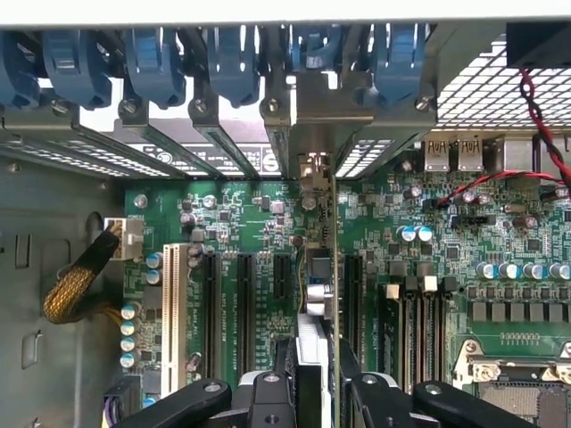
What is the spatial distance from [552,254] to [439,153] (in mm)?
91

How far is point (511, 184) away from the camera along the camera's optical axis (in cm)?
20.0

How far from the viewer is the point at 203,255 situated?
20.1 cm

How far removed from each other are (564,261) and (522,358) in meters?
0.060

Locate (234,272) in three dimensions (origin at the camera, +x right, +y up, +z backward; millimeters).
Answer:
(-30, -32, -207)

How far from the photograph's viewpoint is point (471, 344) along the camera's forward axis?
0.200m

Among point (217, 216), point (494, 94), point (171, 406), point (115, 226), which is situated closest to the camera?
point (171, 406)

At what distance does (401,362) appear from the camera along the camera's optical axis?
189 mm

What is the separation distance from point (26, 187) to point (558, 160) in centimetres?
18.8

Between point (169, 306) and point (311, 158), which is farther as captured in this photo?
point (169, 306)

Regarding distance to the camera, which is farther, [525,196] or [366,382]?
[525,196]

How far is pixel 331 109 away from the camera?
0.319 ft

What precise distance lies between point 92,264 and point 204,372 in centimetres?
9.6

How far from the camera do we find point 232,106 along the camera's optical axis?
0.094 metres

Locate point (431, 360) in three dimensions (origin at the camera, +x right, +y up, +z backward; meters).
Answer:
(0.084, -0.081, -0.199)

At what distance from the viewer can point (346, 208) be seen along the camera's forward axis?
0.676 ft

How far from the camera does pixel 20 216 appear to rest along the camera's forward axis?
143mm

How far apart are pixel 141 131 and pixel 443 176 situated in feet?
0.548

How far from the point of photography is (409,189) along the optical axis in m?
0.195

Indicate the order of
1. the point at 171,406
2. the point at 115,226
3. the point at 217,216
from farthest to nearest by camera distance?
the point at 217,216
the point at 115,226
the point at 171,406

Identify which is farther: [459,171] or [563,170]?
[459,171]

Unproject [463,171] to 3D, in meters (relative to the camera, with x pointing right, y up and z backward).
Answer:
(0.097, 0.025, -0.190)

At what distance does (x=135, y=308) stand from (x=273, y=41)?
0.172 m
